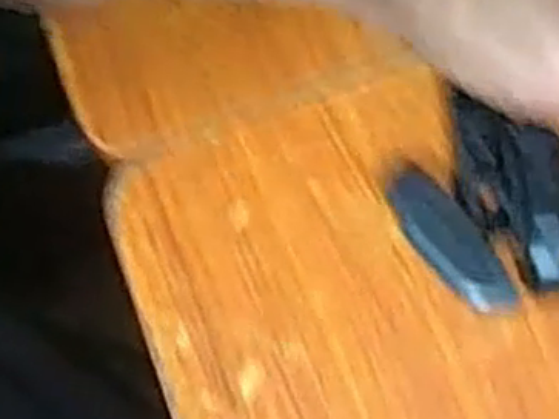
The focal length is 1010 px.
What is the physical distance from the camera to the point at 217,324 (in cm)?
32.7

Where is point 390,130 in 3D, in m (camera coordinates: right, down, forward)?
(0.038, -0.027, 0.342)

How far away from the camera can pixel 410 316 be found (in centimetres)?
32.3

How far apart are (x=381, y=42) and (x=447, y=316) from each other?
9.9cm

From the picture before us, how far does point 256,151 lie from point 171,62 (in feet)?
0.15

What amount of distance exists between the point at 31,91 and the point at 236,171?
2.056 ft

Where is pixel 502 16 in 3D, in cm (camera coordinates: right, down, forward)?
(6.5, -5.6, 28.8)

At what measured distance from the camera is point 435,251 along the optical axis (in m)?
0.32

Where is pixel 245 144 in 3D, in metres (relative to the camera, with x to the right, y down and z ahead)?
(-0.011, -0.022, 0.342)

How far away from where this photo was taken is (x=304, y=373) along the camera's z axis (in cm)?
32.2

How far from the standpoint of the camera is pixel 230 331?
0.33 meters

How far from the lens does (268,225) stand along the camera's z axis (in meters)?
0.33

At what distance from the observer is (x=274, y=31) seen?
1.157ft

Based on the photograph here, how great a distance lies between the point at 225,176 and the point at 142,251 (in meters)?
0.04

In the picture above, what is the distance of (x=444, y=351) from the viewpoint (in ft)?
1.05

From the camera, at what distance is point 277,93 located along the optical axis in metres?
0.35
